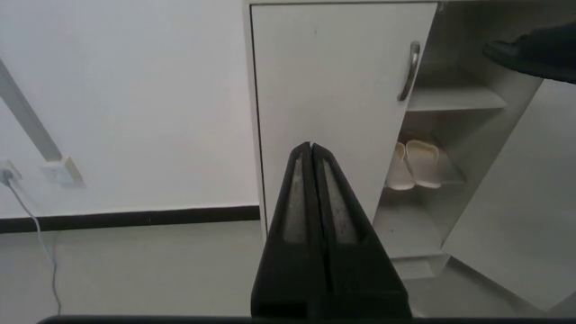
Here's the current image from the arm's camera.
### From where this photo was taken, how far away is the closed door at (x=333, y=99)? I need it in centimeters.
50.8

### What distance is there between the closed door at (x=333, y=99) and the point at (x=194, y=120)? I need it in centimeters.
50.4

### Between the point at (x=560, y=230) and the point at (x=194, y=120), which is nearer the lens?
point at (x=560, y=230)

